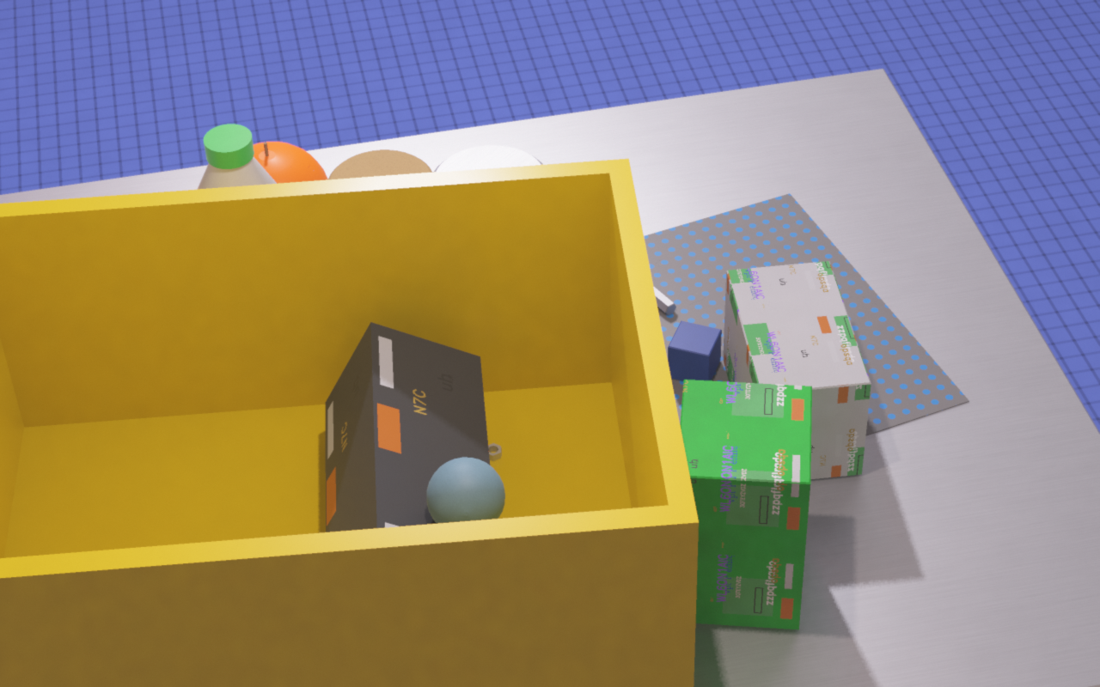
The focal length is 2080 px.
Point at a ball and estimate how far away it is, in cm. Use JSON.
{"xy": [465, 492], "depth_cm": 110.9}
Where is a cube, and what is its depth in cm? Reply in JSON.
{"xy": [694, 352], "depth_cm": 132.0}
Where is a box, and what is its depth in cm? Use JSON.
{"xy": [802, 349], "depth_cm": 124.5}
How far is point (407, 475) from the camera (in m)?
1.16
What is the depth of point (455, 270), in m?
1.26
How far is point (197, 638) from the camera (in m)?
1.04
